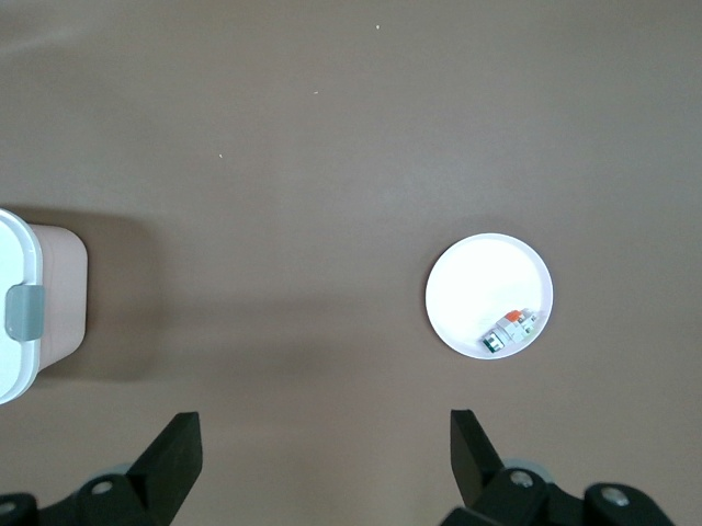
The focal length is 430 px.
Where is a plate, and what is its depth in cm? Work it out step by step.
Pixel: (490, 274)
Opposite edges: (426, 296), (552, 296)
Span in the image = 552 - 426 = 126 px
Real span ≈ 18.5 cm
Distance from the camera = focal length × real span / span in the image = 430 × 18.5 / 126 = 63.1 cm
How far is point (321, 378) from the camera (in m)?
0.645
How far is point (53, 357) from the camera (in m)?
0.566
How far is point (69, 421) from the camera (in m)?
0.657
